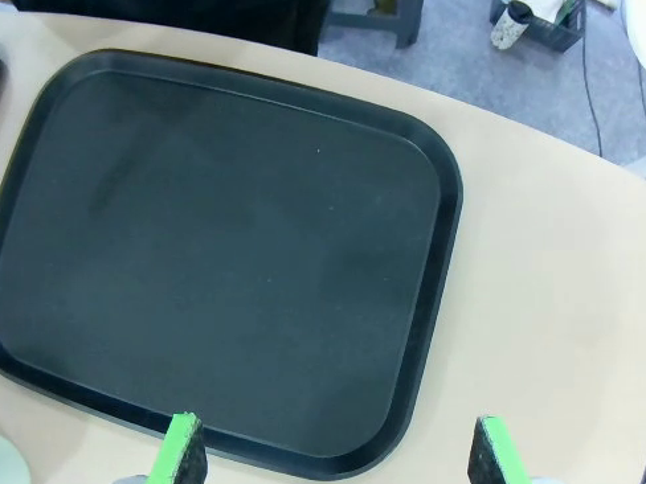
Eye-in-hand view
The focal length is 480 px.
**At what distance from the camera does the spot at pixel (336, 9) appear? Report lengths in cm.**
130.3 cm

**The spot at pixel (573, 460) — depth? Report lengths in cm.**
31.4 cm

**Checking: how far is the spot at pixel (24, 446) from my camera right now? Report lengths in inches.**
11.7 in

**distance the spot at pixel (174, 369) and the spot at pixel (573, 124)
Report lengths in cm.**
138.7 cm

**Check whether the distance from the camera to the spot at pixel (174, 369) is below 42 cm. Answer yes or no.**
Yes

